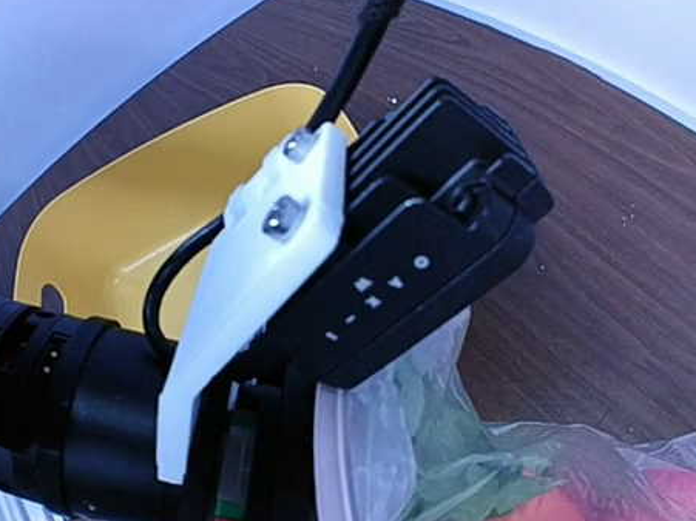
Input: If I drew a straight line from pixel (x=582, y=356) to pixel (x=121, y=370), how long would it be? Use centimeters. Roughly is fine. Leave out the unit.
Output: 34
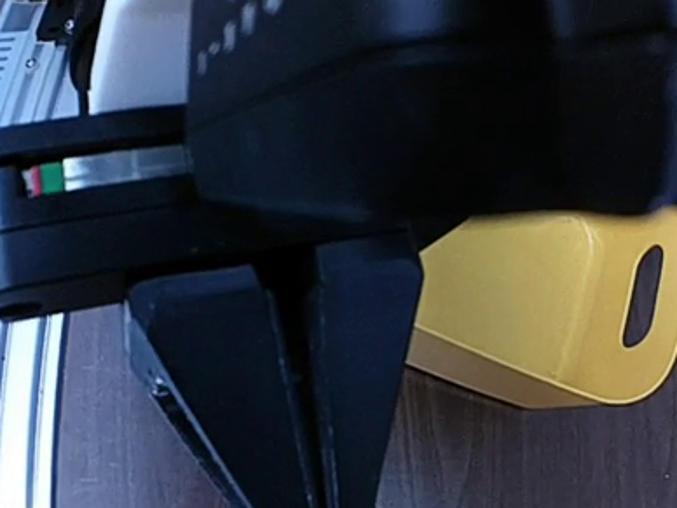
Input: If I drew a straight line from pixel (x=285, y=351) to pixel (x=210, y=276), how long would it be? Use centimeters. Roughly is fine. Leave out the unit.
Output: 2
